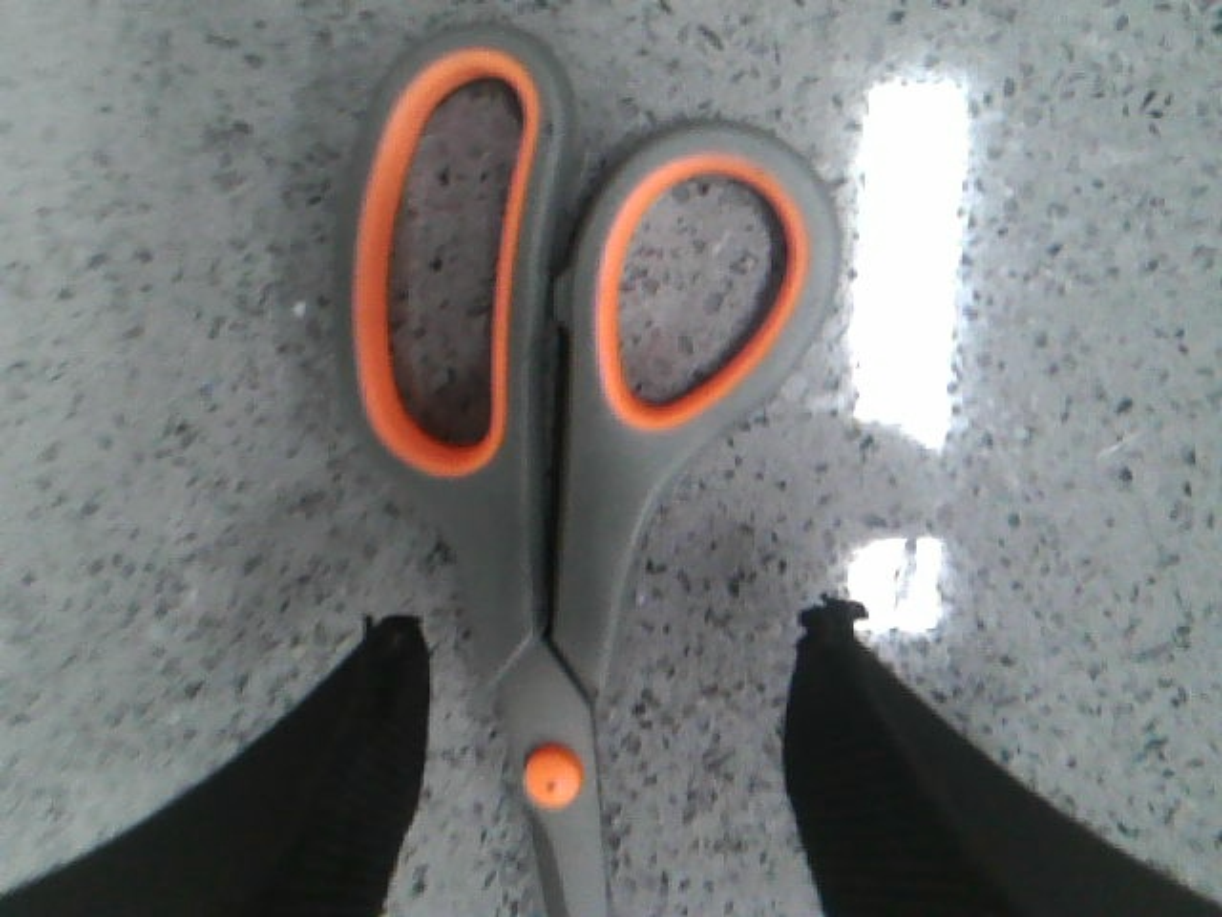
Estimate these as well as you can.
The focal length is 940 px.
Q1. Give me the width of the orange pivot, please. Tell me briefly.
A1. Close to 1.0 cm.

